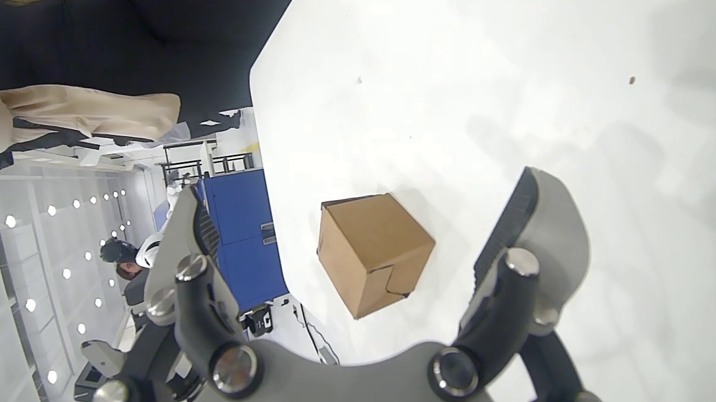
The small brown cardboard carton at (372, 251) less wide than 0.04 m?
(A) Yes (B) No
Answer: B
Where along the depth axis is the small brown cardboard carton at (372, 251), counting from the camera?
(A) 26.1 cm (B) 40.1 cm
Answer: A
